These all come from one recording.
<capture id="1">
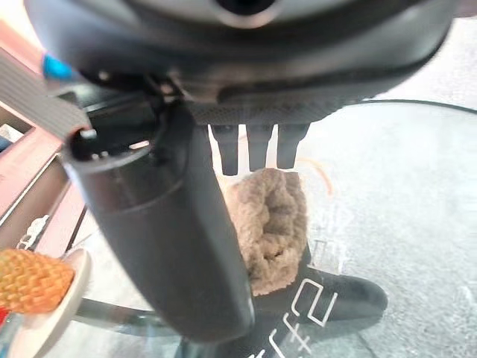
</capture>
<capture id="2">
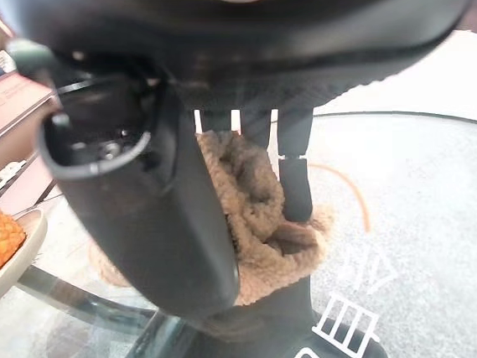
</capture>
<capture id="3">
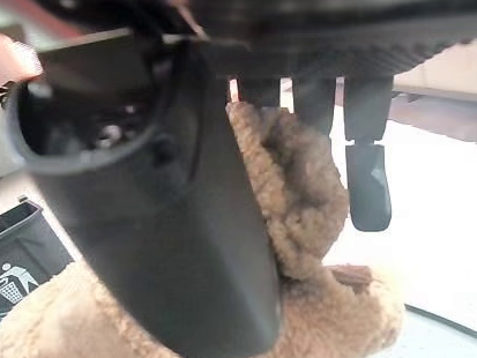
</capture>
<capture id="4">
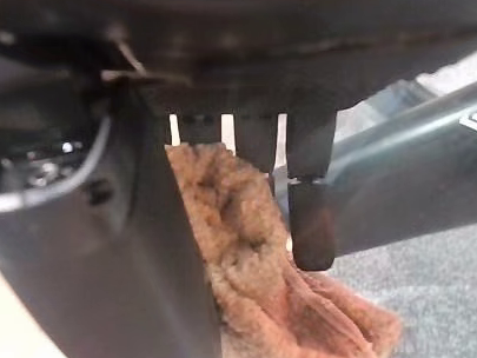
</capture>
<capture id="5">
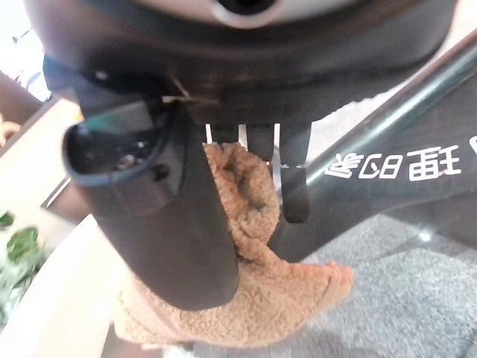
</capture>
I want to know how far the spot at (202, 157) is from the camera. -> About 6.4 cm
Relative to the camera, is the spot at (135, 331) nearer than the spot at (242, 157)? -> Nope
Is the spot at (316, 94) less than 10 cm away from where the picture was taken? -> Yep
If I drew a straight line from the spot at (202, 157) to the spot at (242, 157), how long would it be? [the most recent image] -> About 2.9 cm
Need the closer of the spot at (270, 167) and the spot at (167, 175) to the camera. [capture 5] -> The spot at (167, 175)
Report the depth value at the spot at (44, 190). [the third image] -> About 5.8 cm
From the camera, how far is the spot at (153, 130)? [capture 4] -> About 6.5 cm
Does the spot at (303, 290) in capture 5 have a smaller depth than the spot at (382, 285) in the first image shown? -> Yep
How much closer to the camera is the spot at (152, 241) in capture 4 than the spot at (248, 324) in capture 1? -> 3.1 cm
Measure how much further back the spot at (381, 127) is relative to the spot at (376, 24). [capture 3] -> About 6.2 cm
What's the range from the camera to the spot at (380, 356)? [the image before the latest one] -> About 10.9 cm
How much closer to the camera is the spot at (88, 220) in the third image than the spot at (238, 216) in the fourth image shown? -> 3.0 cm
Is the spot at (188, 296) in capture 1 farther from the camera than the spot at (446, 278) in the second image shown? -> Nope
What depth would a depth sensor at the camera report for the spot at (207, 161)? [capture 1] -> About 6.4 cm
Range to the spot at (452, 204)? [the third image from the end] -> About 68.6 cm
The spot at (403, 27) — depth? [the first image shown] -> About 4.1 cm
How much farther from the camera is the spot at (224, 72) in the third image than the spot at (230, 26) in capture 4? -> 2.3 cm
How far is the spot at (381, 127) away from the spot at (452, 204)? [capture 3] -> About 70.1 cm
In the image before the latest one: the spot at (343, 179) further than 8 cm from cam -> Yep
